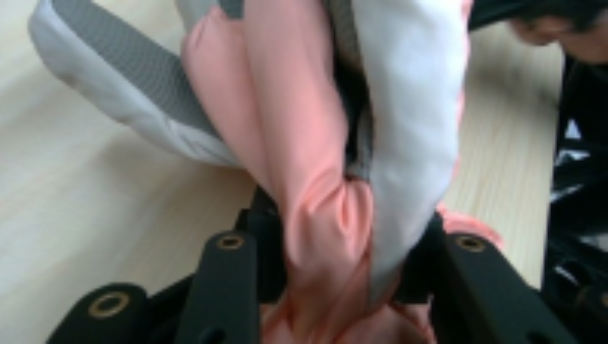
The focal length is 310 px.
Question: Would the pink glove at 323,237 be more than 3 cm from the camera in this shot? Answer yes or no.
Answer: yes

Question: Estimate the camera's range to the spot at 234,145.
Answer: 8.2 cm

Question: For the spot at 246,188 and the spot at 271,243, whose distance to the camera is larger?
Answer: the spot at 246,188

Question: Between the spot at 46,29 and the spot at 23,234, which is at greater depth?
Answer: the spot at 23,234

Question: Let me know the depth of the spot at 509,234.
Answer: 21.5 cm

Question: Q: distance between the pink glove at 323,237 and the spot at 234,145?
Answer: 3.3 cm

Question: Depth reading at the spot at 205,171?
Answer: 14.5 cm

